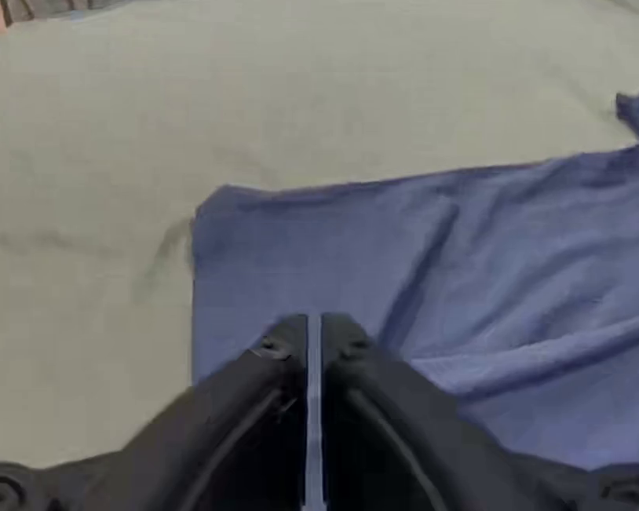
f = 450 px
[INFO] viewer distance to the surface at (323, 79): 55 centimetres
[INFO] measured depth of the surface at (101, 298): 31 centimetres
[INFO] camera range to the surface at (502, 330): 28 centimetres
